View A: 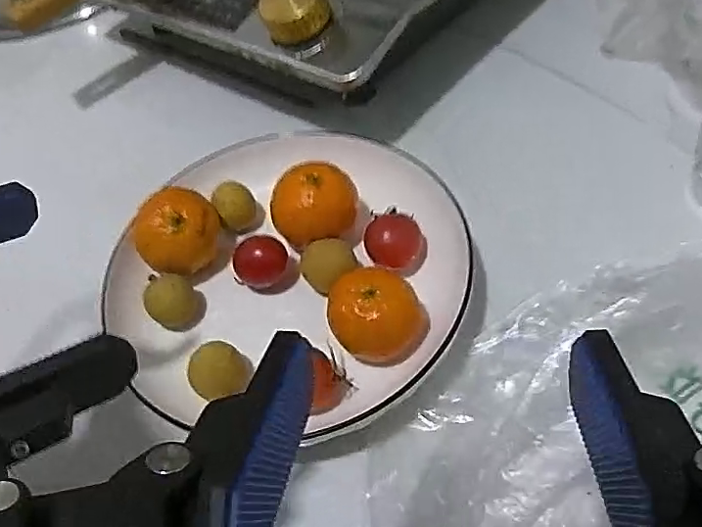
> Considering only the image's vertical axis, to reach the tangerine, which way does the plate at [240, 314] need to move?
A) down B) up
B
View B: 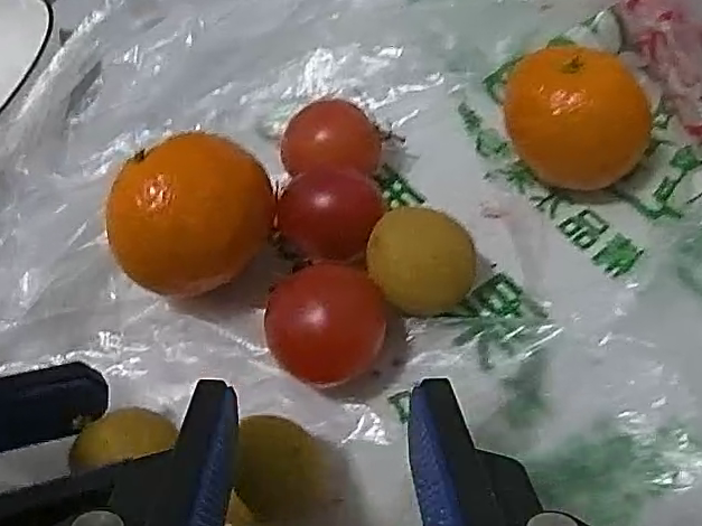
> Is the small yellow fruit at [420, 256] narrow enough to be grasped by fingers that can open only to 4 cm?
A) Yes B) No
A
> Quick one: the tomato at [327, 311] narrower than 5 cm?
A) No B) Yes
B
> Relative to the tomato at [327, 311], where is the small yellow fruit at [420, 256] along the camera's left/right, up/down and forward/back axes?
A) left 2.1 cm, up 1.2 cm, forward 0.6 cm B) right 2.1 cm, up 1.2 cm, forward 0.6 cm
B
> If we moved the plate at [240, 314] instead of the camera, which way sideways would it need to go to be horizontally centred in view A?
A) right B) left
A
